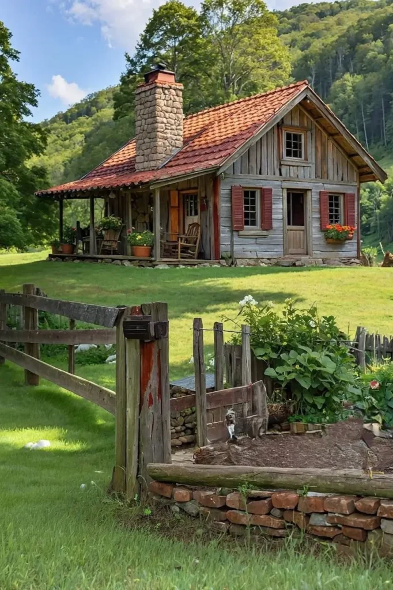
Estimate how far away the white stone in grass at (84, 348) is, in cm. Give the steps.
Edge pixels: (75, 349), (97, 346)
True span ≈ 34.8 cm
Span in pixels = √((97 - 75)² + (349 - 346)²) = 22 px
Focal length ≈ 670 px
Depth = focal length × true span / span in pixels = 670 × 34.8 / 22 = 1059.8 cm
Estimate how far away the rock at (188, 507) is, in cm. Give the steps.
Edge pixels: (178, 502), (196, 516)
True span ≈ 14.5 cm
Span in pixels = √((196 - 178)² + (516 - 502)²) = 23 px
Depth = focal length × true span / span in pixels = 670 × 14.5 / 23 = 422.4 cm
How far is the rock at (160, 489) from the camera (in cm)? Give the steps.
Edge pixels: (149, 486), (172, 491)
True span ≈ 15.9 cm
Span in pixels = √((172 - 149)² + (491 - 486)²) = 24 px
Depth = focal length × true span / span in pixels = 670 × 15.9 / 24 = 443.9 cm
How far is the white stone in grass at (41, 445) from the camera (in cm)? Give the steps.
Edge pixels: (31, 444), (50, 444)
True span ≈ 17.2 cm
Span in pixels = 50 - 31 = 19 px
Depth = focal length × true span / span in pixels = 670 × 17.2 / 19 = 606.5 cm
